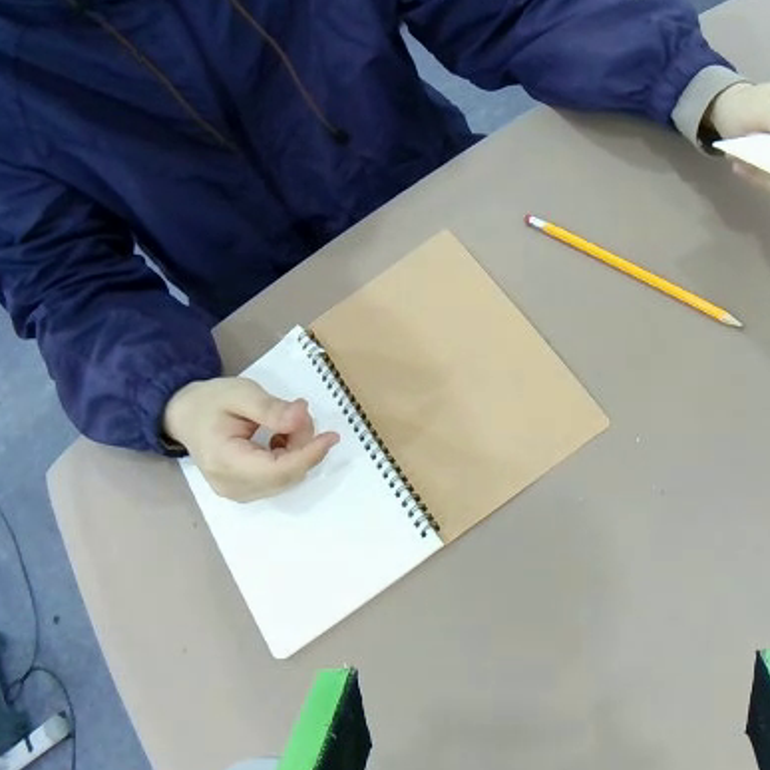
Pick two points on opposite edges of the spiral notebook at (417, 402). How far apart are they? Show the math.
Actual size ≈ 27.9 cm
Edge pixels: (219, 544), (528, 323)
Apparent size = sqrt((528 - 219)^2 + (544 - 323)^2) = 380 px
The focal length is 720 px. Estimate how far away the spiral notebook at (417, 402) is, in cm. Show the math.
Depth = focal length * actual size / apparent size = 720 * 27.9 / 380 = 52.9 cm
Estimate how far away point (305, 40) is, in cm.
48.9
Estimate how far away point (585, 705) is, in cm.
42.2
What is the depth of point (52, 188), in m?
0.46
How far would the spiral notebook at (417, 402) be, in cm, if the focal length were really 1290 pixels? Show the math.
Depth = focal length * actual size / apparent size = 1290 * 27.9 / 380 = 94.7 cm
